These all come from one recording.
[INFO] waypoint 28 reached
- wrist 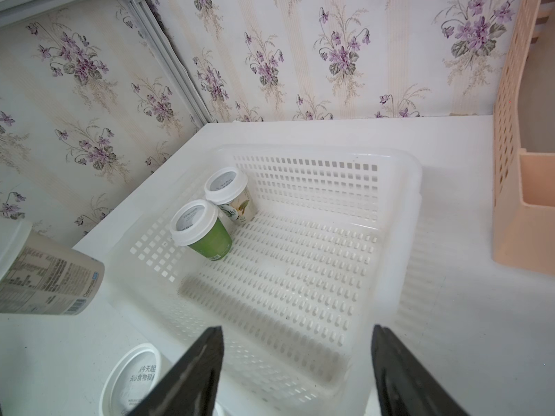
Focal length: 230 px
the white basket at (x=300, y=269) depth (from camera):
326 millimetres.
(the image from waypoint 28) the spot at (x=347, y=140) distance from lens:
491 millimetres.
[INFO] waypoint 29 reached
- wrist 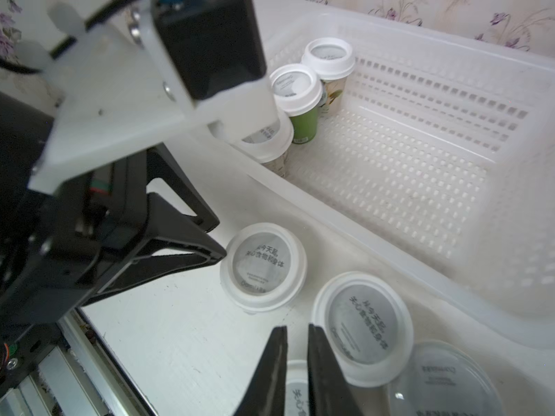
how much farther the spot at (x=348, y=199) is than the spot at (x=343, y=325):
124 millimetres.
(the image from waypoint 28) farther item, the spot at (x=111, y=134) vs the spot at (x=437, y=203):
The spot at (x=111, y=134).
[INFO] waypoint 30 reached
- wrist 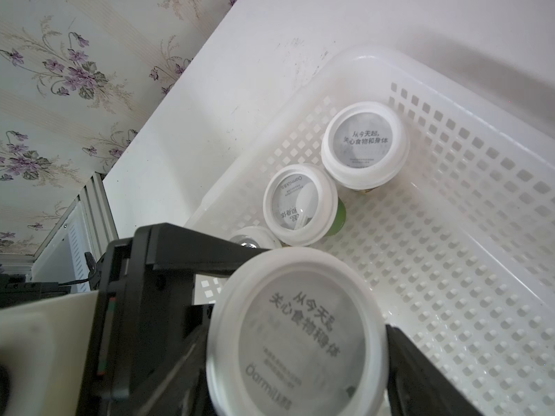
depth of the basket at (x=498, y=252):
191 millimetres.
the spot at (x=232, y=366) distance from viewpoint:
75 millimetres.
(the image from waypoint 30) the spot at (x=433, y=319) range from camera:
206 millimetres.
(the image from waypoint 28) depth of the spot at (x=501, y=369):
191 millimetres.
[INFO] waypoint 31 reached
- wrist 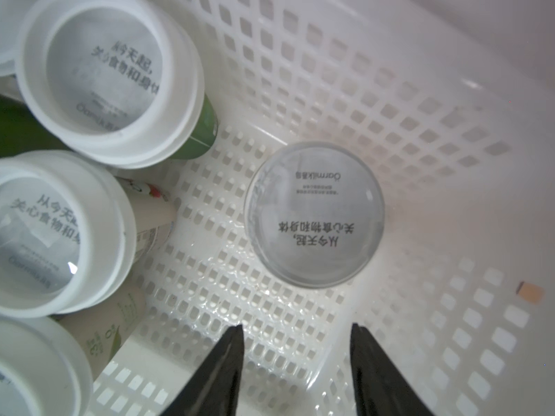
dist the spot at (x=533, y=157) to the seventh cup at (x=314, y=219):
92 millimetres.
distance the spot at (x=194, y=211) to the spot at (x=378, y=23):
157 millimetres.
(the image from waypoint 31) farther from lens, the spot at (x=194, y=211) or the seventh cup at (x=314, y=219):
The spot at (x=194, y=211).
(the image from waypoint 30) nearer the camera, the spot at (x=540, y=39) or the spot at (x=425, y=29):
The spot at (x=540, y=39).
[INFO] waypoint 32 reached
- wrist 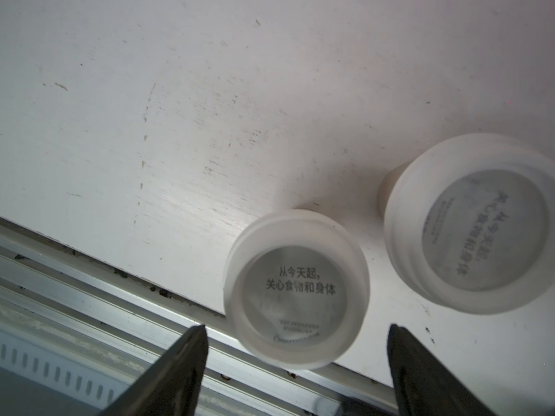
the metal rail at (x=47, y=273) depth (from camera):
220 millimetres.
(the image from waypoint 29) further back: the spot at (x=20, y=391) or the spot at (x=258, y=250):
The spot at (x=20, y=391).
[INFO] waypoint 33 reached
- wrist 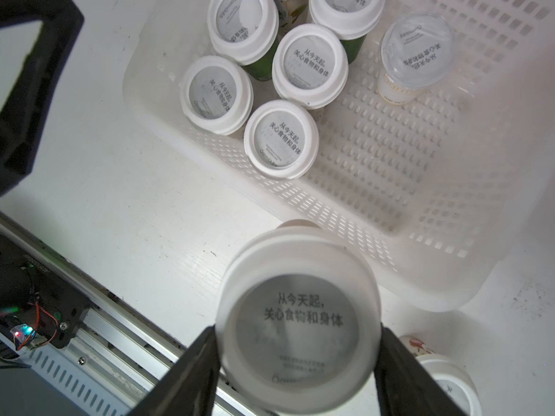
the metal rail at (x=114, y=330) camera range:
331 millimetres.
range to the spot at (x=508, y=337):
252 millimetres.
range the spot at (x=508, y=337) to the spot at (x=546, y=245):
108 millimetres.
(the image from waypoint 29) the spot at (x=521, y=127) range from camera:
251 millimetres.
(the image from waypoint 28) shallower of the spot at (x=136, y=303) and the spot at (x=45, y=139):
The spot at (x=136, y=303).
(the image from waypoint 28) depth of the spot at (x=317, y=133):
549 millimetres.
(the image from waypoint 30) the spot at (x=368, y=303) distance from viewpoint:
84 millimetres.
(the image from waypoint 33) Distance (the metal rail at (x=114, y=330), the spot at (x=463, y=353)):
442 millimetres.
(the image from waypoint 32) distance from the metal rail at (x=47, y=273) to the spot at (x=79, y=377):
98 millimetres.
